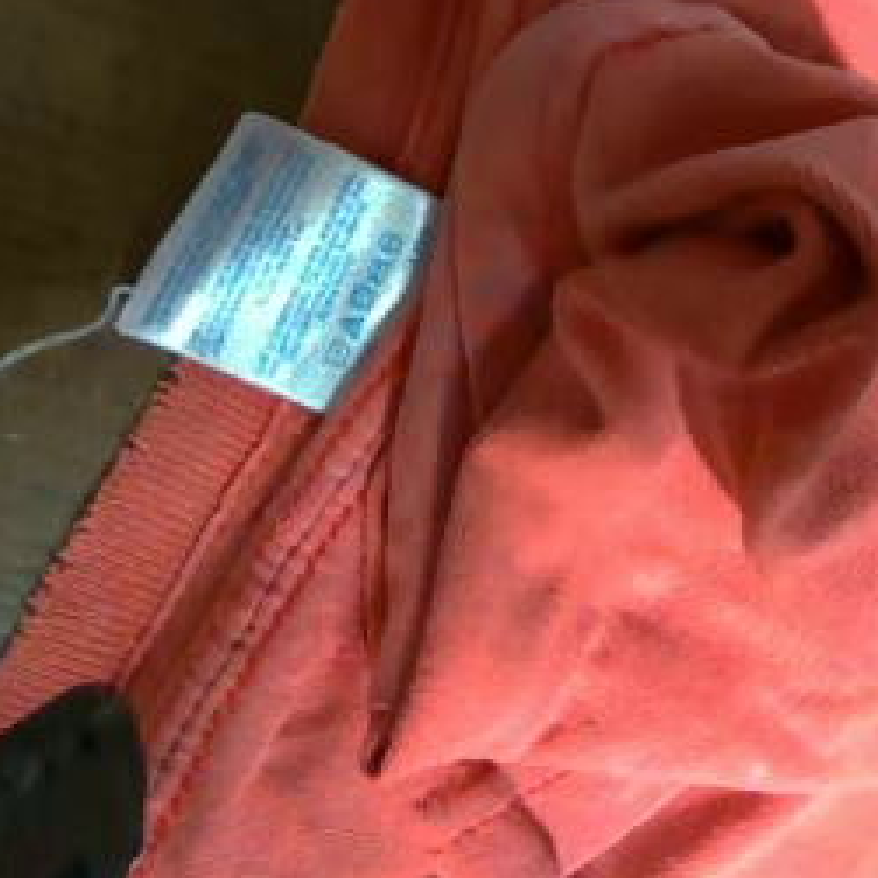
Would a 0.068 meters gap between the fingers be wide enough for the white label?
A. No
B. Yes
Answer:
B.
Determine whether the white label must move left or right to become horizontally centred in the image.
A. right
B. left
Answer:
A.
